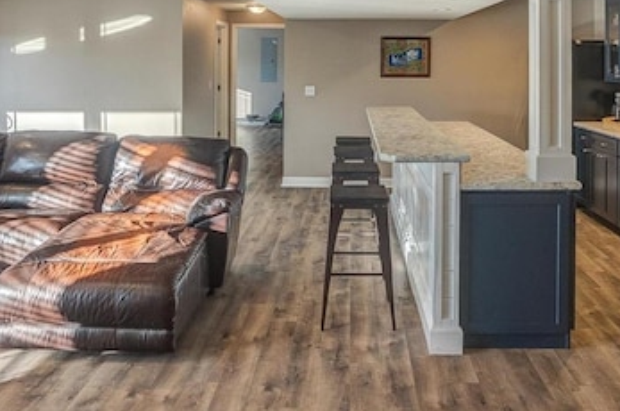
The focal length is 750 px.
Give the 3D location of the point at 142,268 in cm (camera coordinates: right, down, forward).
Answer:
(-83, 31, 381)

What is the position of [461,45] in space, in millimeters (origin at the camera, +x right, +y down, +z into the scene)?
(1765, -1858, 8589)

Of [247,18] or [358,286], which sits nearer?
[358,286]

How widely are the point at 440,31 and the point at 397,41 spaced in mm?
511

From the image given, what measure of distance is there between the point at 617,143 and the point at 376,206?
293cm

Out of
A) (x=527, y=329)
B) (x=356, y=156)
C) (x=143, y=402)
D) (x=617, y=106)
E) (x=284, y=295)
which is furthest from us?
(x=617, y=106)

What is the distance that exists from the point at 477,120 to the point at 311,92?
1.98 metres

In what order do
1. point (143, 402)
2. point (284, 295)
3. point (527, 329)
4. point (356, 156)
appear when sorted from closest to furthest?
1. point (143, 402)
2. point (527, 329)
3. point (284, 295)
4. point (356, 156)

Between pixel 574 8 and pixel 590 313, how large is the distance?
184 inches

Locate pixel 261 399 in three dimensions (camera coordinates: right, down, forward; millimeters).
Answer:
(-205, 829, 3325)

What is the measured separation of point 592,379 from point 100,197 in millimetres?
3361

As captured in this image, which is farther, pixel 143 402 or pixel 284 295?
pixel 284 295

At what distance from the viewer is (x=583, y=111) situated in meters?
7.29

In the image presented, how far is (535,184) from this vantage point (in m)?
3.80

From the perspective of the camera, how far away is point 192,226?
185 inches

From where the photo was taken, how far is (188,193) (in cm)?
504

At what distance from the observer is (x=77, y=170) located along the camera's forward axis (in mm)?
5322

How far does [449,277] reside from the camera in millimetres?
3845

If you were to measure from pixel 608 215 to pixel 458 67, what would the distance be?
2.94 m

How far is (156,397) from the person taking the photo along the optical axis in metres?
3.34

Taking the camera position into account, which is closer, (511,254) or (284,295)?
(511,254)

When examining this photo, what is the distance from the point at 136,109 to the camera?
335 inches

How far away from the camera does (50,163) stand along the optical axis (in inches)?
210
